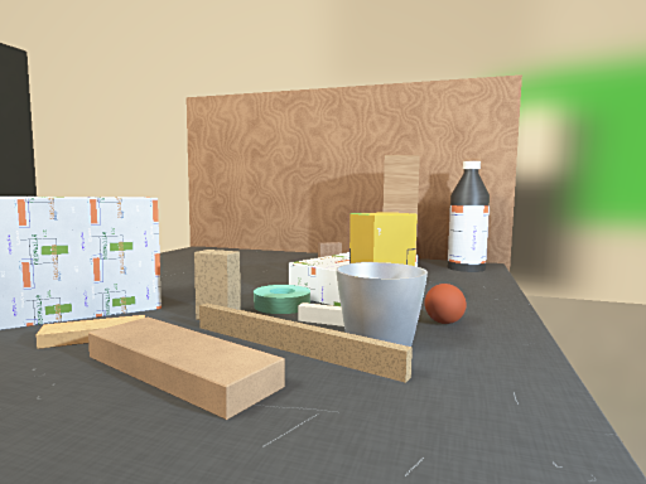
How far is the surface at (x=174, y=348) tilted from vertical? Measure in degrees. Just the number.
90
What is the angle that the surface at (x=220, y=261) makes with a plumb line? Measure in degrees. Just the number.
1
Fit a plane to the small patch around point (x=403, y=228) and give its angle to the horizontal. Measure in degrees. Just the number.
90
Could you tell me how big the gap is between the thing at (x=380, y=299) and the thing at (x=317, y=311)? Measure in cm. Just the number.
1.4
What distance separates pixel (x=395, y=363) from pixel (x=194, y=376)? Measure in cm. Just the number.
14.3
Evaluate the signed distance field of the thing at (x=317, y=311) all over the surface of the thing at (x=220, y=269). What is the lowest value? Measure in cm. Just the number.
6.4
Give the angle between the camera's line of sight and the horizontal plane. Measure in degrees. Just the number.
7
